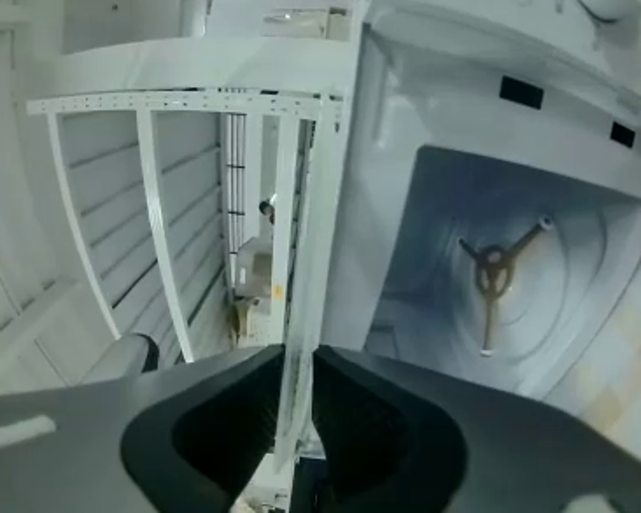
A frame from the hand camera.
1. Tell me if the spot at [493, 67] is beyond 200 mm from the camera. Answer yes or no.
No
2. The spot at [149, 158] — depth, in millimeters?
647 mm
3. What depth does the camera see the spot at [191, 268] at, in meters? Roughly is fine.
1.11 m
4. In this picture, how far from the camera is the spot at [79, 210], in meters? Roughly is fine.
0.80 m
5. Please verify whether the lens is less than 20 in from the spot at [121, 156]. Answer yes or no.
No
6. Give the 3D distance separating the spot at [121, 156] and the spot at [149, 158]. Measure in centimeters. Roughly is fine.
58 cm
